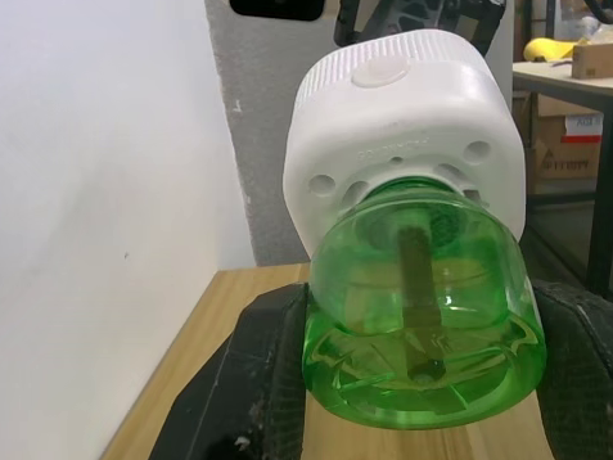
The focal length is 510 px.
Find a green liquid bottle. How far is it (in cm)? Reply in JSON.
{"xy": [426, 339], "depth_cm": 8.2}
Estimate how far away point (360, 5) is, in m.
0.185
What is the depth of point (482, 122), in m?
0.098
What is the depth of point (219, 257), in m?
0.600
